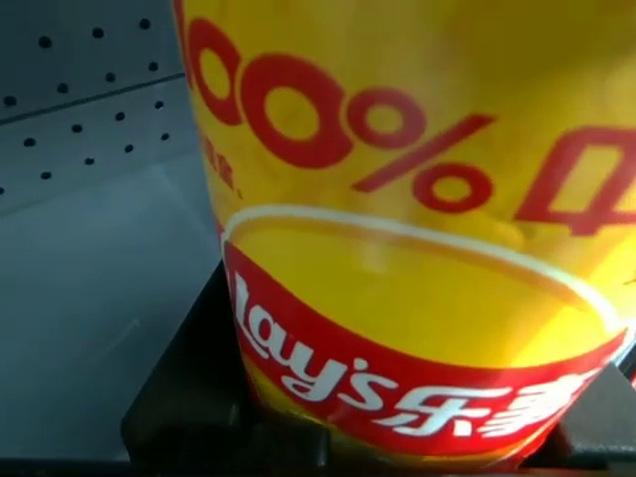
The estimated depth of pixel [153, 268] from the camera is 22.0 cm.
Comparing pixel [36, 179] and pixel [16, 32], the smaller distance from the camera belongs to pixel [16, 32].
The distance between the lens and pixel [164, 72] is 25.4 cm.
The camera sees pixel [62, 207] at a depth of 23.4 cm.
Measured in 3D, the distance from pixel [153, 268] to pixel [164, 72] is 11.7 cm.
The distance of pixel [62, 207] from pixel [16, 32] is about 8.4 cm.
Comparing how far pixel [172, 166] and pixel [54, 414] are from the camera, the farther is pixel [172, 166].
